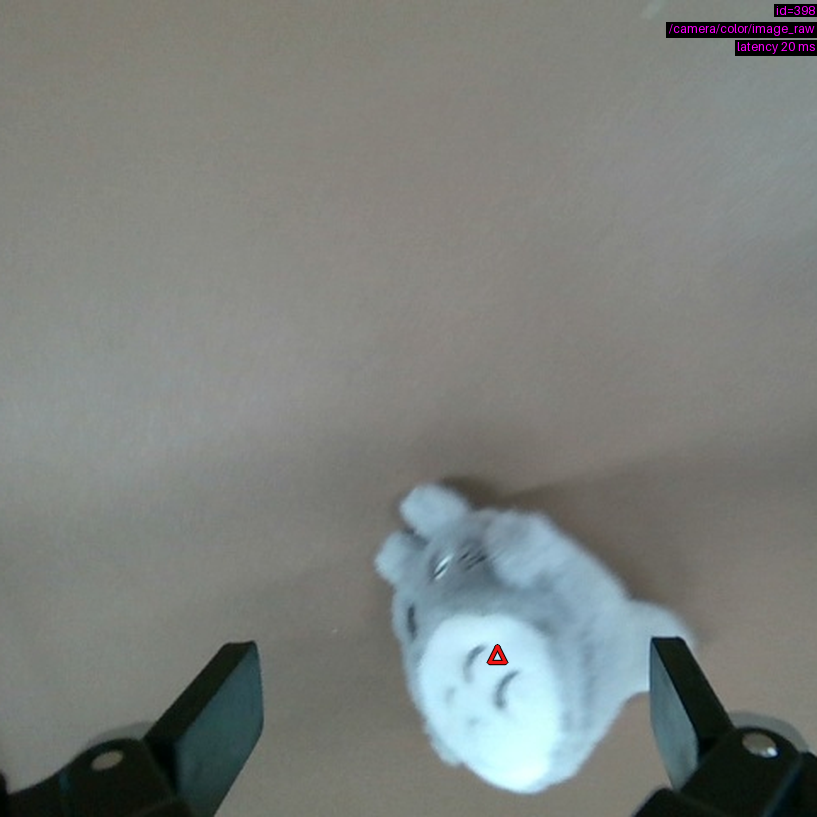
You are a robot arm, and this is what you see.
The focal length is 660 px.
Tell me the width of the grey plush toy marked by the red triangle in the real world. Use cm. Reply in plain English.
Somewhere near 10.7cm.
